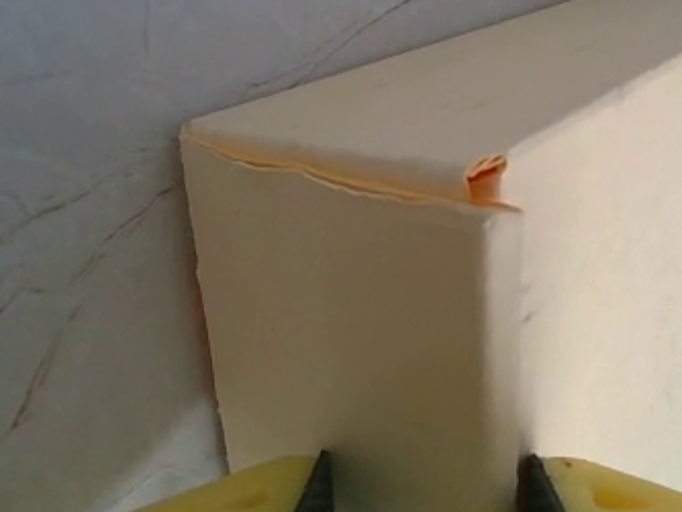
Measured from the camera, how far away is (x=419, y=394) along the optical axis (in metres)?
0.082

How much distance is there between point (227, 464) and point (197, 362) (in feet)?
0.059

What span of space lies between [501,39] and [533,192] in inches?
2.14

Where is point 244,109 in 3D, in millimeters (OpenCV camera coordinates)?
(-11, -17, 96)

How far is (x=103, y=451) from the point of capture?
0.097m

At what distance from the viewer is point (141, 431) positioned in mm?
101

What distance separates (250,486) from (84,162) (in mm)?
37

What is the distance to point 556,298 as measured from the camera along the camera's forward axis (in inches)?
3.44

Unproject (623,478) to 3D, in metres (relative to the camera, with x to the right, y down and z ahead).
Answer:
(0.029, 0.022, 0.080)

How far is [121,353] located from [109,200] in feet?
0.060

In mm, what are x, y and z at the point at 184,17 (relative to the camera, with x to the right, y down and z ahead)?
(-17, -27, 90)

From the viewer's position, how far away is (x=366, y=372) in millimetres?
86

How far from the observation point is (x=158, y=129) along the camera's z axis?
9.1cm

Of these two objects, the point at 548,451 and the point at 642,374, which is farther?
the point at 642,374

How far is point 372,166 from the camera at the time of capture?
0.076 metres

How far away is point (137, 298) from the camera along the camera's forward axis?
0.312ft

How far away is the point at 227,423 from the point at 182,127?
0.039m

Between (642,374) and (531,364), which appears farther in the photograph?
(642,374)

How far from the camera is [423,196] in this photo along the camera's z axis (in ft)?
0.240

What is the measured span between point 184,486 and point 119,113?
1.99 inches
